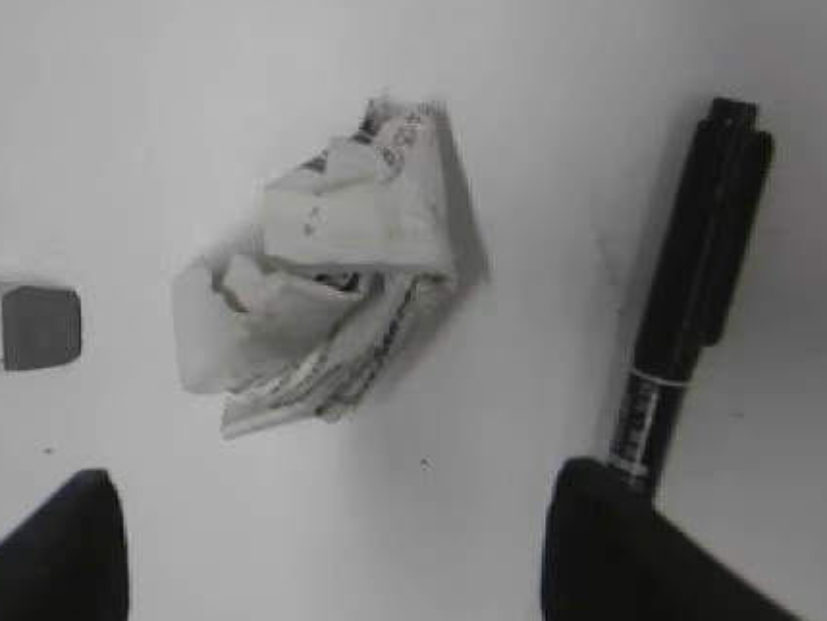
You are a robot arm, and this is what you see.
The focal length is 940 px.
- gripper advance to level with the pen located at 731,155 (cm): 5.8
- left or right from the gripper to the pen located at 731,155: right
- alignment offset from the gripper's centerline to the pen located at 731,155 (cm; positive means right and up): 6.8, 3.6
